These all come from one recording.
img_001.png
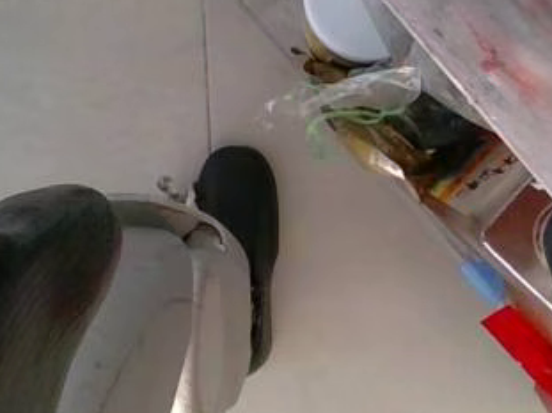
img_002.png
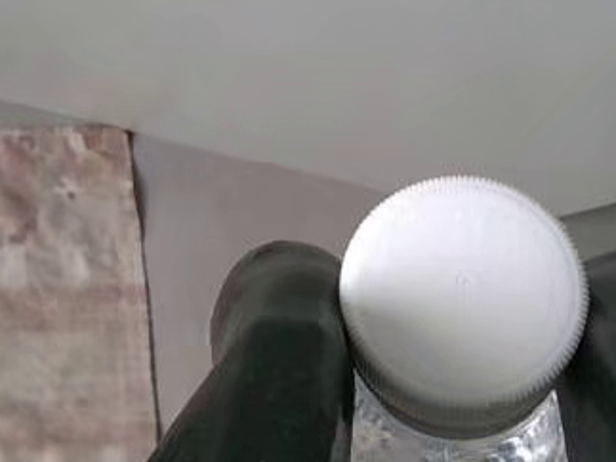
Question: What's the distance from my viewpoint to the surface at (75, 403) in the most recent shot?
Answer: 66.1 centimeters

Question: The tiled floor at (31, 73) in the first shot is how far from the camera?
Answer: 61.7 centimeters

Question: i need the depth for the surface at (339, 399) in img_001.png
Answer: 64.9 centimeters

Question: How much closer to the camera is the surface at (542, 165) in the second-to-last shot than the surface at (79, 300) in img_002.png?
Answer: 52.6 centimeters

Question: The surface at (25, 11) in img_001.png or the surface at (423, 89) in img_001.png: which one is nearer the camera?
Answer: the surface at (423, 89) in img_001.png

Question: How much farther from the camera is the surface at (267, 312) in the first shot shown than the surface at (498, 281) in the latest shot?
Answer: 55.7 centimeters

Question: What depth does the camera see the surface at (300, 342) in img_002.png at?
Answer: 7.5 centimeters

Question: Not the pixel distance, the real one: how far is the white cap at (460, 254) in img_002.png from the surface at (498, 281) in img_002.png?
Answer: 0.5 centimeters

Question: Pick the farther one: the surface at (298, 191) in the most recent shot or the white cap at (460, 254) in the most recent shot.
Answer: the surface at (298, 191) in the most recent shot

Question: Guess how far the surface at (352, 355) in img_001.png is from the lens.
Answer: 64.3 centimeters

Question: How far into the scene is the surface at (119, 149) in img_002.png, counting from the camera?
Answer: 66.7 centimeters

